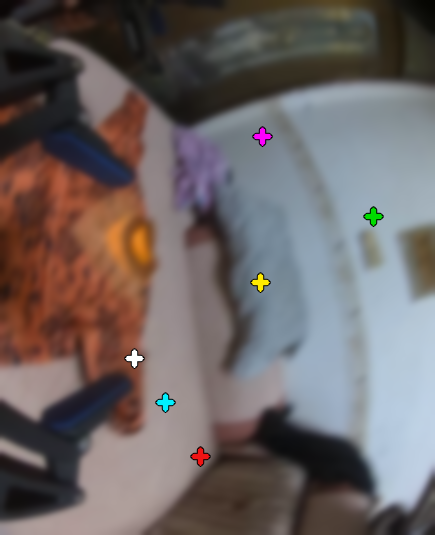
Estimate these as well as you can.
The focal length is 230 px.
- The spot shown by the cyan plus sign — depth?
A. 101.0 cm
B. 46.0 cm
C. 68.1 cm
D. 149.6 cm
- B. 46.0 cm
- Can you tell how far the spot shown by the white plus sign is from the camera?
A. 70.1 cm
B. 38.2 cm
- B. 38.2 cm
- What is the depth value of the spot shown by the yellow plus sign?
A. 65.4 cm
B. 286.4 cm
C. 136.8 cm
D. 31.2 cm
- A. 65.4 cm
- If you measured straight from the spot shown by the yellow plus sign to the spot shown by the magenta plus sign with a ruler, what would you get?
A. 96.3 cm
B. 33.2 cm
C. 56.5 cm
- A. 96.3 cm
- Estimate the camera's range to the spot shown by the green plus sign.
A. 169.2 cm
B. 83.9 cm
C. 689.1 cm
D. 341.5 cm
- B. 83.9 cm
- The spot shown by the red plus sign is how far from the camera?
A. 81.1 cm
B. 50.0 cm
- B. 50.0 cm
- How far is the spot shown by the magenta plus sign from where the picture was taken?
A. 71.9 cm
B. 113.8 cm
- B. 113.8 cm
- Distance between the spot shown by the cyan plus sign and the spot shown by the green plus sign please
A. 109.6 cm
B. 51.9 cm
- A. 109.6 cm
